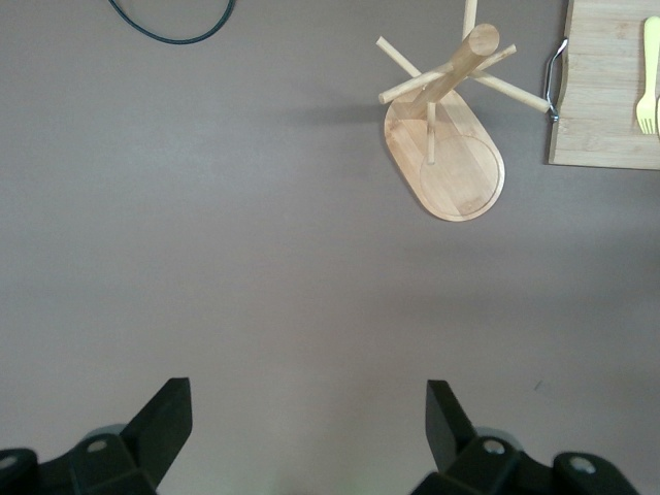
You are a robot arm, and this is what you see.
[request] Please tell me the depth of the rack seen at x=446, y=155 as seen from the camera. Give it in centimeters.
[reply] Estimated at 59.8 cm.
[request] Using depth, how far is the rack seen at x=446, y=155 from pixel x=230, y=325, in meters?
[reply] It's about 0.431 m.
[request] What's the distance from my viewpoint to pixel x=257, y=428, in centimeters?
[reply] The depth is 67.6 cm.
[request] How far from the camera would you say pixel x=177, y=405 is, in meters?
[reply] About 0.139 m.
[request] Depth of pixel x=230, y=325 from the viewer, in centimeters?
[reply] Roughly 65.0 cm from the viewpoint.
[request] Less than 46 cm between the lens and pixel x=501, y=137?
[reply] No
